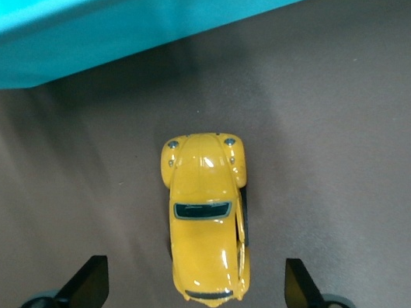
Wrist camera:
[INFO] depth to the point at x=346, y=34: 6.4 in
[INFO] deeper object, the bin wall at x=120, y=27 vs the point at x=410, y=87: The point at x=410, y=87
[INFO] camera-to-car at x=203, y=223 distance: 6.1 in
[INFO] depth to the point at x=314, y=44: 6.5 in
[INFO] line length the car at x=203, y=223 to the bin wall at x=120, y=27: 3.8 in
[INFO] range the point at x=93, y=70 to the point at x=57, y=106: 1.2 in
[INFO] Euclidean the point at x=346, y=34–the point at x=314, y=44: 0.7 in
[INFO] camera-to-point at x=57, y=106 distance: 7.3 in
